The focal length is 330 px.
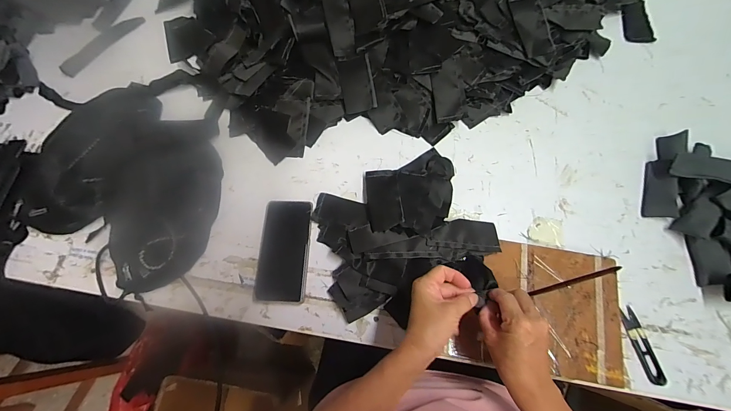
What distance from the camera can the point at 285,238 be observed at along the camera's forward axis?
0.53 metres

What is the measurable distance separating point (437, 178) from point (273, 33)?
1.395ft

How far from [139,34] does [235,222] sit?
1.630ft

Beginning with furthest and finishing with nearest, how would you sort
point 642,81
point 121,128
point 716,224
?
point 642,81, point 121,128, point 716,224

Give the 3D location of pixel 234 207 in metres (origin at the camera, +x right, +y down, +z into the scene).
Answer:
(-0.223, 0.004, 0.557)

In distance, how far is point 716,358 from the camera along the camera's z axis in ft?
1.47

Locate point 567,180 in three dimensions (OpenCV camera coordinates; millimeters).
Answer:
(344, -42, 556)

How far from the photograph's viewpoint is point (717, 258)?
0.47 metres

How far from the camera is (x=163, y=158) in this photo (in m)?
0.49

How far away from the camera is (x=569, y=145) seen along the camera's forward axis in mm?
583

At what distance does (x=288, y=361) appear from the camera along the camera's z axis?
1102 millimetres

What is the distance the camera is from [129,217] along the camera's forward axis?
0.49 metres

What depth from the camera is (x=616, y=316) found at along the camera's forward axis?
0.47m

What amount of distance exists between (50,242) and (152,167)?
0.24m

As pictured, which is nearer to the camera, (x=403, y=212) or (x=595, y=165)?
(x=403, y=212)

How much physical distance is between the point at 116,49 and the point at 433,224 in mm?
751

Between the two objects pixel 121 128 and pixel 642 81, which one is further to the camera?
pixel 642 81

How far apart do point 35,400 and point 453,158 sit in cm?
165.2

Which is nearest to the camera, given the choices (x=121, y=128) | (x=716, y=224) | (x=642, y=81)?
(x=716, y=224)

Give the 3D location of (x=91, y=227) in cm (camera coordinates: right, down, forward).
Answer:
(-45.7, 3.7, 54.5)

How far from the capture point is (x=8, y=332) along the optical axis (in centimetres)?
69.3

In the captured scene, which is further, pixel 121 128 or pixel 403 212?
pixel 121 128

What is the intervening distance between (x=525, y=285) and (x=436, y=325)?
200mm
